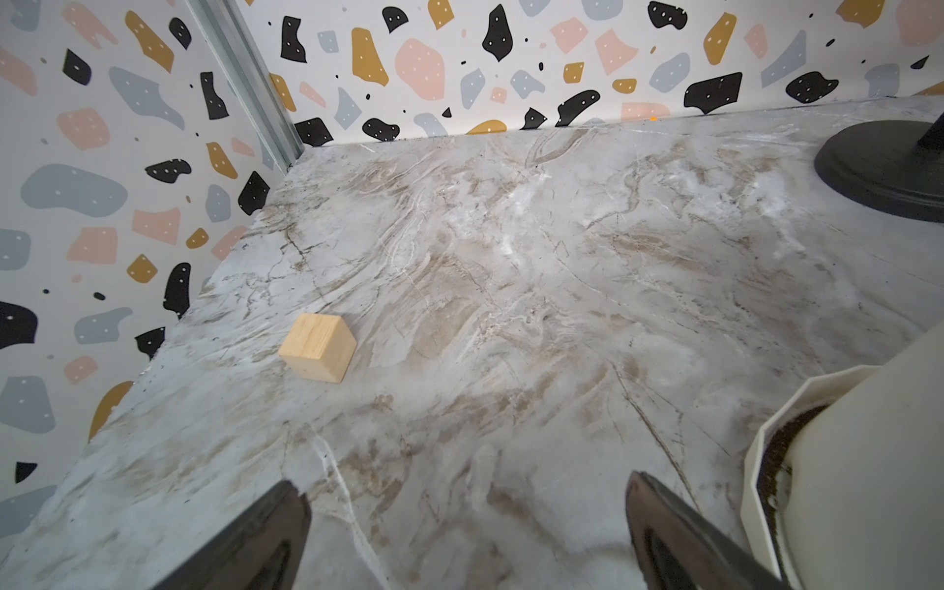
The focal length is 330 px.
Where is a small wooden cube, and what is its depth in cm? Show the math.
Position in the image: (319, 345)
Endpoints: (305, 377), (331, 315)
Apparent size = √((331 − 305)² + (377 − 315)²) = 67 px
Real size ≈ 4.1 cm
Depth = focal length × real size ÷ apparent size = 330 × 4.1 ÷ 67 = 20.2 cm
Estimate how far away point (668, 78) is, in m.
0.36
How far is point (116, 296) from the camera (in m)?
0.27
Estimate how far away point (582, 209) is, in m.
0.28
